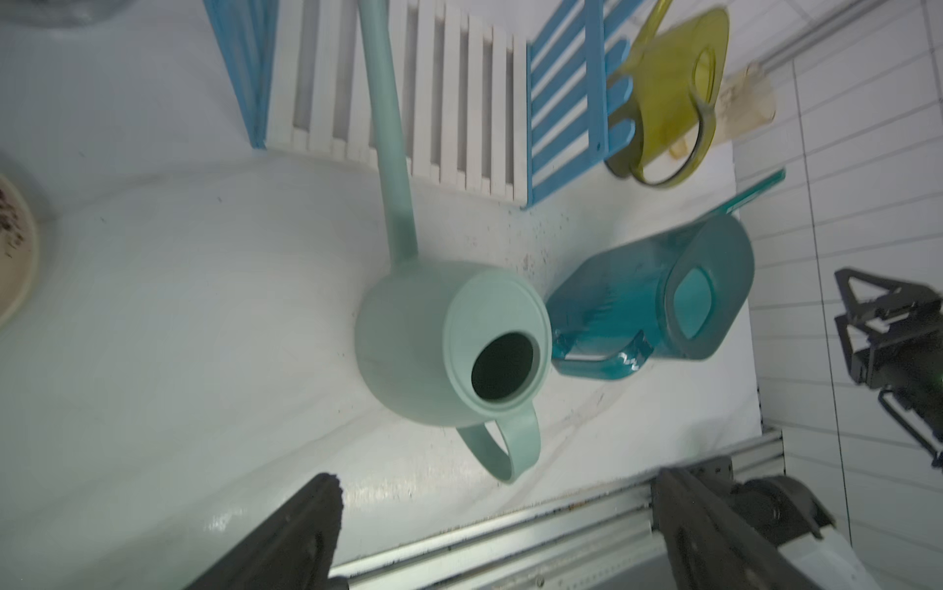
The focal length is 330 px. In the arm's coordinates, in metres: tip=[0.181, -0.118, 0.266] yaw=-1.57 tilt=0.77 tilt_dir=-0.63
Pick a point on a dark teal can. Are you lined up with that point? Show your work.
Dark teal can: pixel (664, 296)
Going straight down, the gripper lands at: (352, 383)
Offset right in the picture: about 0.217 m
Offset up in the picture: about 0.071 m
Picture right, in the arm's axes = (cos(yaw), sin(yaw)) = (cos(-1.57), sin(-1.57)) = (0.001, -1.000)
Picture up, in the arm's axes = (-sin(yaw), cos(yaw)) = (1.000, 0.001)
Move = offset right * picture right + offset up * picture up = 0.217 * (0.001, -1.000) + 0.071 * (1.000, 0.001) = (0.071, -0.217) m
New position = tip + move = (0.181, -0.118) + (0.071, -0.217) = (0.252, -0.335) m
Distance to move = sqrt(0.071^2 + (-0.217)^2) = 0.228 m
Lined up (within 0.02 m)? 0.228 >= 0.02, so no
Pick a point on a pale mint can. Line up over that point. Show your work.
Pale mint can: pixel (448, 347)
Going straight down, the gripper lands at: (352, 383)
Offset right in the picture: about 0.027 m
Offset up in the picture: about 0.034 m
Picture right, in the arm's axes = (cos(yaw), sin(yaw)) = (cos(-1.57), sin(-1.57)) = (0.001, -1.000)
Picture up, in the arm's axes = (-sin(yaw), cos(yaw)) = (1.000, 0.001)
Move = offset right * picture right + offset up * picture up = 0.027 * (0.001, -1.000) + 0.034 * (1.000, 0.001) = (0.034, -0.027) m
New position = tip + move = (0.181, -0.118) + (0.034, -0.027) = (0.215, -0.145) m
Distance to move = sqrt(0.034^2 + (-0.027)^2) = 0.043 m
Lined up to begin with (within 0.02 m)? 0.043 >= 0.02, so no
